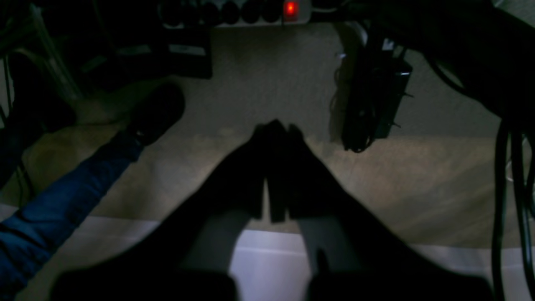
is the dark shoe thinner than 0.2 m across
yes
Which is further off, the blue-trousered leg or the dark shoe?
the dark shoe
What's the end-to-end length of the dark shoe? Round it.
0.19 m
